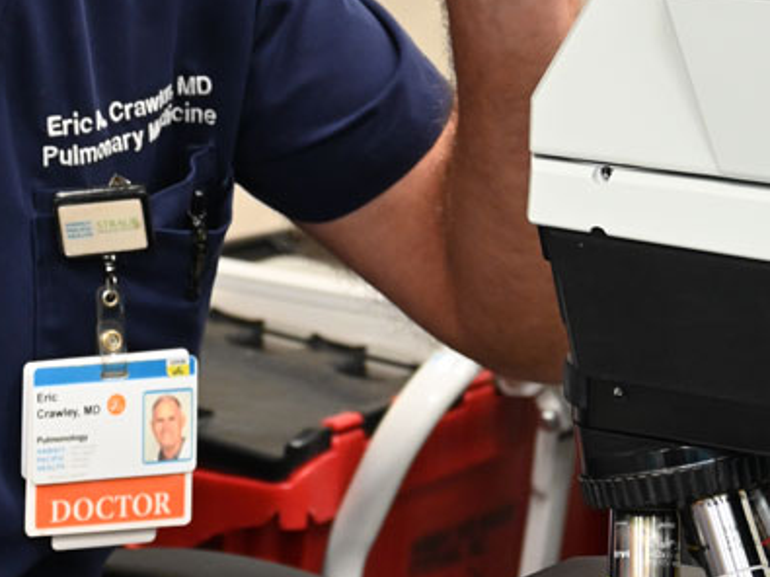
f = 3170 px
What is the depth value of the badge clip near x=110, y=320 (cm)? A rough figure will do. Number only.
169
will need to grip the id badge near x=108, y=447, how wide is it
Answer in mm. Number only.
96
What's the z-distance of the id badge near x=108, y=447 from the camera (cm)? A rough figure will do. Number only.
167
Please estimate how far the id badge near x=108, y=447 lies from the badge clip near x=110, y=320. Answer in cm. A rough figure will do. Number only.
7
